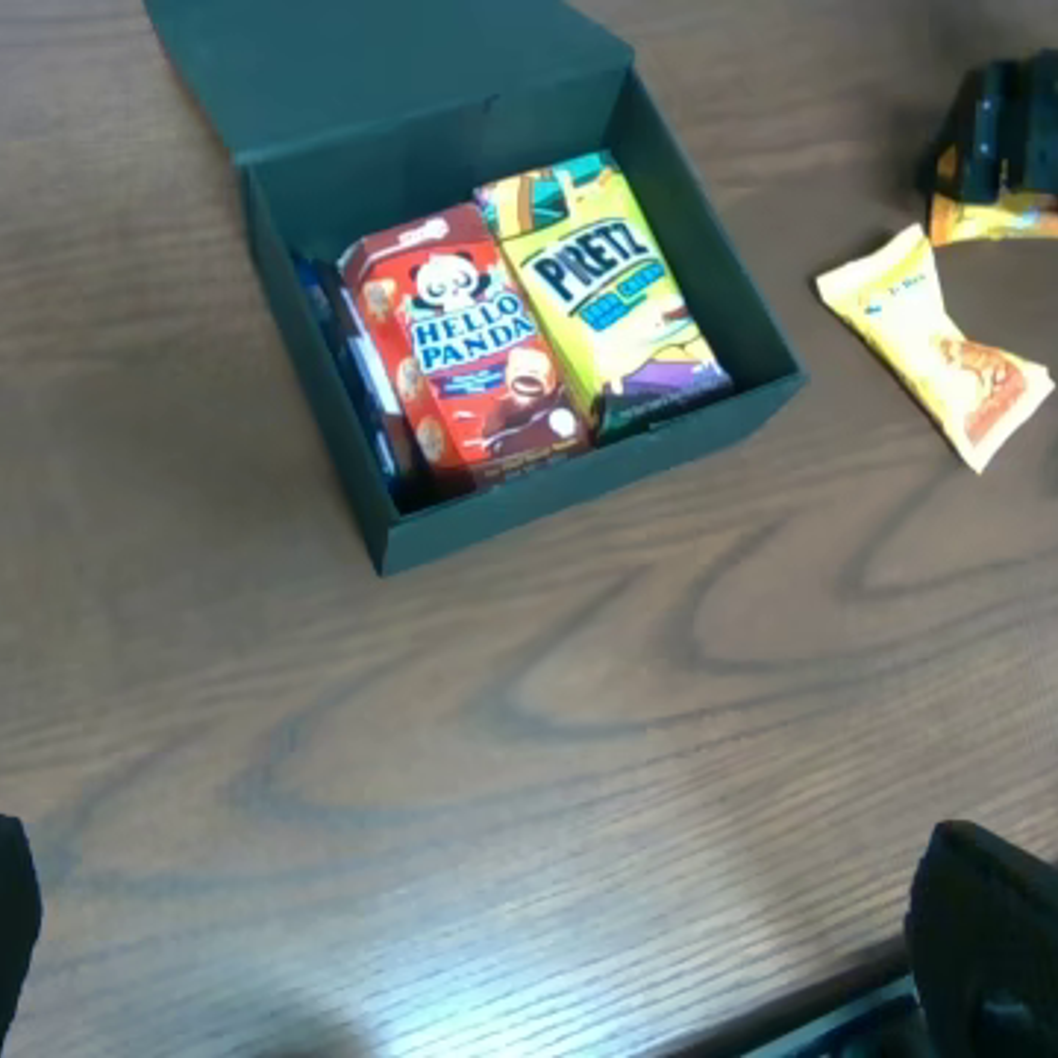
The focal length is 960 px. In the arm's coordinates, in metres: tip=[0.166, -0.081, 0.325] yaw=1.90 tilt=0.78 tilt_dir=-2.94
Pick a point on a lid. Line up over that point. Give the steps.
Lid: at (318, 69)
Where the gripper would land: (361, 847)
Offset right in the picture ~ -0.038 m
Offset up in the picture ~ 0.351 m
Picture right, in the arm's axes = (cos(yaw), sin(yaw)) = (cos(1.90), sin(1.90)) = (-0.323, 0.946)
Picture up, in the arm's axes = (-sin(yaw), cos(yaw)) = (-0.946, -0.323)
Move = offset right * picture right + offset up * picture up = -0.038 * (-0.323, 0.946) + 0.351 * (-0.946, -0.323) = (-0.320, -0.149) m
New position = tip + move = (0.166, -0.081) + (-0.320, -0.149) = (-0.154, -0.230) m
Distance to move = sqrt((-0.320)**2 + (-0.149)**2) = 0.353 m
Already lined up (within 0.02 m)? 0.353 >= 0.02, so no
